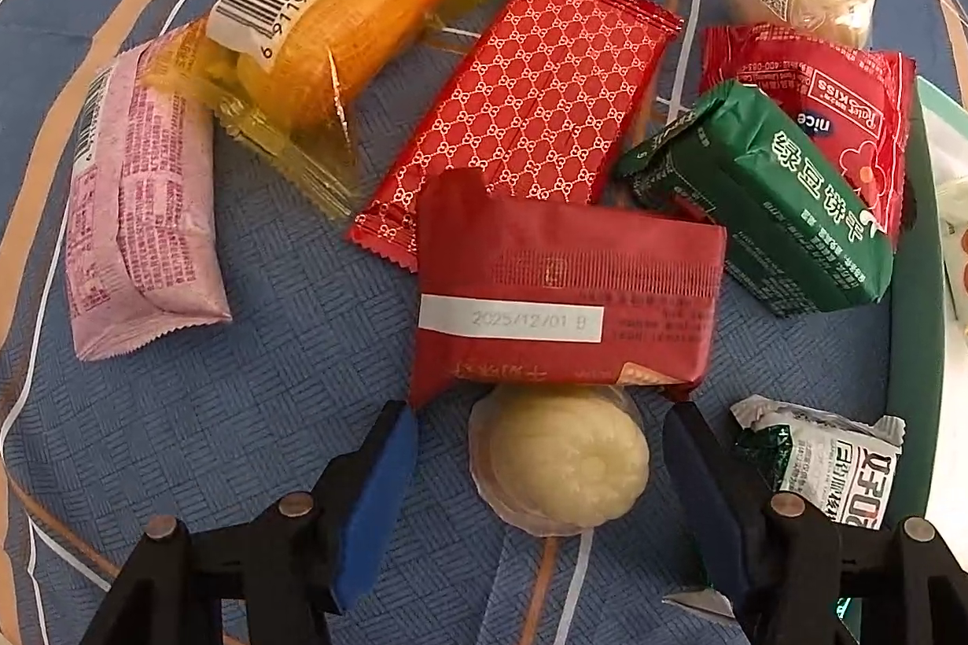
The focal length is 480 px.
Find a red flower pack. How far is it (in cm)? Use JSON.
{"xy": [531, 290], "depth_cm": 10.1}
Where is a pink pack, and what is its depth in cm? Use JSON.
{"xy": [143, 269], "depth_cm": 8.7}
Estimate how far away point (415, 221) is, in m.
0.123
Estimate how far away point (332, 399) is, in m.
0.116
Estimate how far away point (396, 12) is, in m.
0.105
